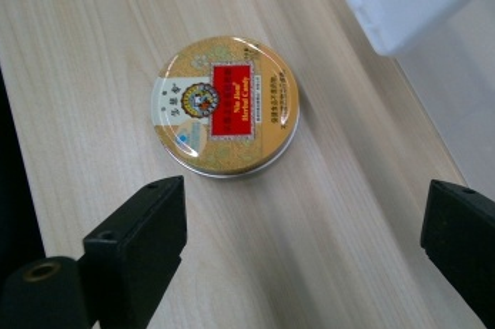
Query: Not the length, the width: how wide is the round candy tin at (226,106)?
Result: roughly 7 cm
